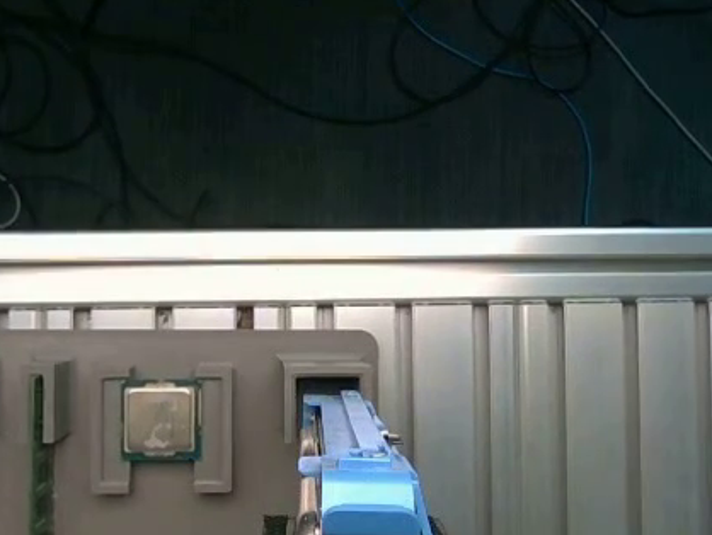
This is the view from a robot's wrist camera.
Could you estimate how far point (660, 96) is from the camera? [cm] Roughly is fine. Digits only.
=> 125
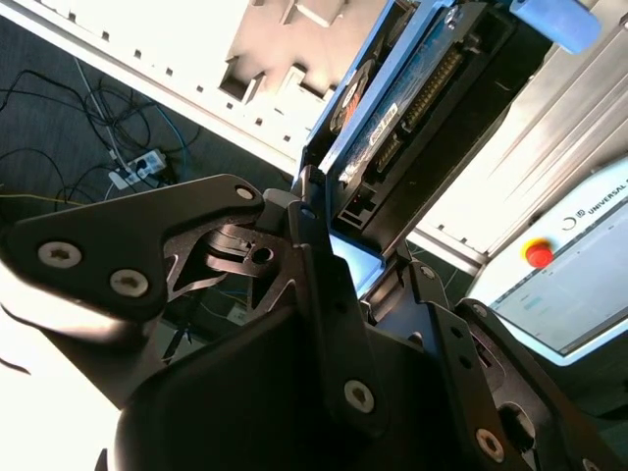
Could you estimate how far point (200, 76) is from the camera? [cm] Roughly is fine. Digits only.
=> 45
